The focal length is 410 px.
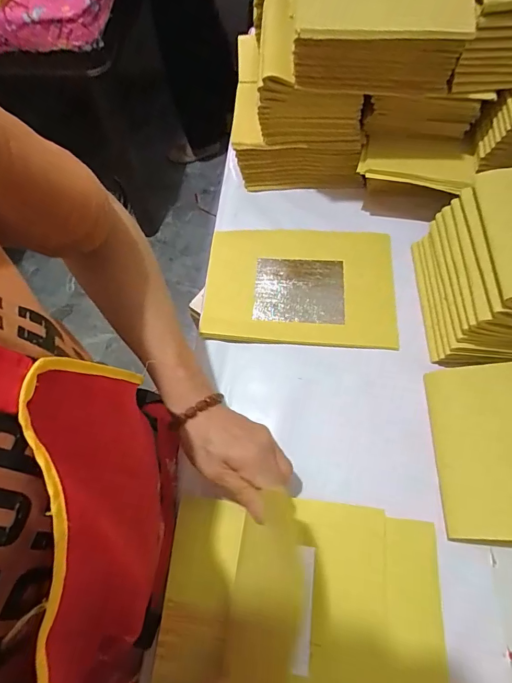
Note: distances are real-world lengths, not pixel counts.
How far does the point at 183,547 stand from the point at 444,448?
0.893 feet

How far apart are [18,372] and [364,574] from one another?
335 mm

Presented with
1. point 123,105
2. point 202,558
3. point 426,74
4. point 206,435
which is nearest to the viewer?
point 206,435

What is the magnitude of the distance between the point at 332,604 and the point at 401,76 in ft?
1.677

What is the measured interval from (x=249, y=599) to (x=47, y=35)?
1282mm

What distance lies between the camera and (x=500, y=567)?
372 mm

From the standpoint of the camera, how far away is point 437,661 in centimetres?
33.5

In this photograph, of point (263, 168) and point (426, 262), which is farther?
point (263, 168)

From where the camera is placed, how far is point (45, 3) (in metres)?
1.000

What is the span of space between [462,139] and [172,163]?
1.709 m

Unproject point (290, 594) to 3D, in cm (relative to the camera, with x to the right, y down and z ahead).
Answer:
(2.5, 18.8, 30.7)

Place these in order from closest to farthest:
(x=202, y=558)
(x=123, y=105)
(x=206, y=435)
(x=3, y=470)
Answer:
(x=3, y=470), (x=206, y=435), (x=202, y=558), (x=123, y=105)

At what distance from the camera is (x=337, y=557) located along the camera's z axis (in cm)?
36.9

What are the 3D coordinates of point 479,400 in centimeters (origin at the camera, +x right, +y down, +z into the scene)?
(22.4, 5.9, 42.2)

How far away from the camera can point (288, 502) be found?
1.083 ft

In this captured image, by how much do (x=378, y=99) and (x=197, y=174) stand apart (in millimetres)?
1567

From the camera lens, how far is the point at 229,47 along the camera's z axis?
1.506m

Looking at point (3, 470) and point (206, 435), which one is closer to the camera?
point (3, 470)

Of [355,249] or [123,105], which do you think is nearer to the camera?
[355,249]

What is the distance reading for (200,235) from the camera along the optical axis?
5.916ft

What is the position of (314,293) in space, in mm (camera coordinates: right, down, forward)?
(70, -59, 500)

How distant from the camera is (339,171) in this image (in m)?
0.553

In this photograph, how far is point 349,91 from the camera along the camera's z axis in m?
0.447
